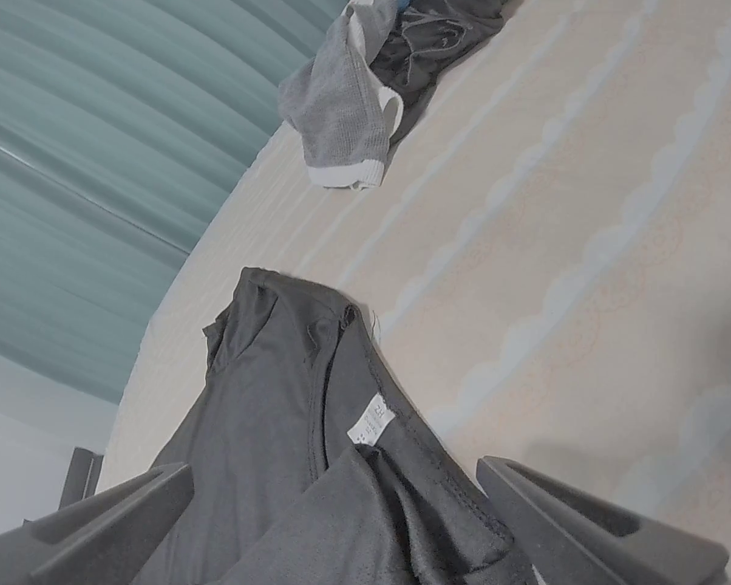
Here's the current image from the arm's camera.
Input: Can you tell how far the surface at 495,287 is from the camera? Use centimeters. No need to be exact. Spell it out.
Output: Sixteen centimetres.
Input: How long would a straight line from the surface at 508,475 to the surface at 127,45 be? Use centimeters. No need to be exact. Spell it out.
Output: One hundred seventy-nine centimetres.
Input: Estimate depth: the surface at 127,45. Use centimeters. No need to be exact. Spell it out.
Output: Ninety-four centimetres.
Input: From the camera's point of view, how much farther is the surface at 146,263 than the surface at 403,50? Use centimeters. No need to be exact. Spell it out.
Output: One hundred twenty centimetres.
